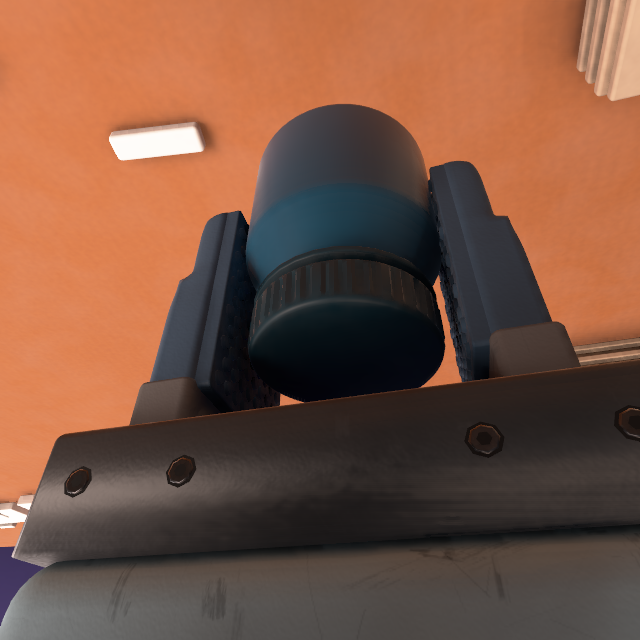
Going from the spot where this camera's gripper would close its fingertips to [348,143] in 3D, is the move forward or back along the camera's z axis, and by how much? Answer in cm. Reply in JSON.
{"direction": "back", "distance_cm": 2.3}

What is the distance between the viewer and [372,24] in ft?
0.845

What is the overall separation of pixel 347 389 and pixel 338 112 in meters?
0.067

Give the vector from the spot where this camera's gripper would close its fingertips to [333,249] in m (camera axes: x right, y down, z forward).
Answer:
(-0.005, 0.007, -0.040)

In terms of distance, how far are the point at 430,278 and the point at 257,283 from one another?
4.0cm

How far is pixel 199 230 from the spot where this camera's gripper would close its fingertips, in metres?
0.271

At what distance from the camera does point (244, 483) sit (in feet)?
0.215

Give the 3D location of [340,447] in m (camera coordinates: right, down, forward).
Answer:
(0.003, 0.018, 0.065)

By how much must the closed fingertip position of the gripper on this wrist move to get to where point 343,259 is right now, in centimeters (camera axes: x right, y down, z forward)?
(-0.3, 1.0, -4.1)

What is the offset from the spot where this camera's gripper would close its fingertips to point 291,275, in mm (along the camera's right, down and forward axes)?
(-13, 12, -39)

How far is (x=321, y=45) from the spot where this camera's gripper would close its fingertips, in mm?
192

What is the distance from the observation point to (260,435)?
0.228ft

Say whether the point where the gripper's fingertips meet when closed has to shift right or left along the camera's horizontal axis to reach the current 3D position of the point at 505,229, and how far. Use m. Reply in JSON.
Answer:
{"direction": "right", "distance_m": 0.028}

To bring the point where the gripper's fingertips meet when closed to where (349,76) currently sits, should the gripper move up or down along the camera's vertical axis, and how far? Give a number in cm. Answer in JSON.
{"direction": "up", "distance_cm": 12.4}

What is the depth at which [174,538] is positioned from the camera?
63 mm

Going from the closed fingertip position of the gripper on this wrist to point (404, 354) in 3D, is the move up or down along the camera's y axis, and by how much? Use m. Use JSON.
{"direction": "down", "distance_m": 0.028}

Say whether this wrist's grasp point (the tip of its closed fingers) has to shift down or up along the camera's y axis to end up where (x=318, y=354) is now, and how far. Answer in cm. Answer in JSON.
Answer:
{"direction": "down", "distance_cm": 2.8}

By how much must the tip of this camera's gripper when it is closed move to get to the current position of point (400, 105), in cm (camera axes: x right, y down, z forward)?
(4.3, -11.3, 16.4)

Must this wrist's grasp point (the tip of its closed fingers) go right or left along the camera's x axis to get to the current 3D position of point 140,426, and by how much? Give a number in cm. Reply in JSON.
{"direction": "left", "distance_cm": 3.7}
